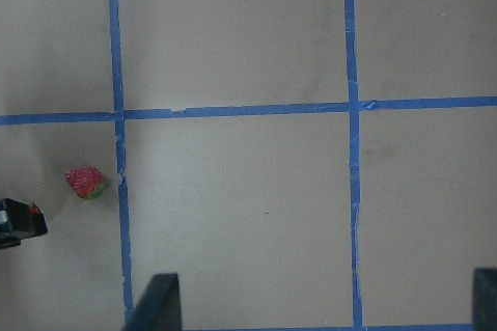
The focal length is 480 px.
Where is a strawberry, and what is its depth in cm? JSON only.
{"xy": [88, 182], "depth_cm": 47.8}
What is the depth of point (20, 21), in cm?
49.8
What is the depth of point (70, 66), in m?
0.50
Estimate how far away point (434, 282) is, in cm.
50.3
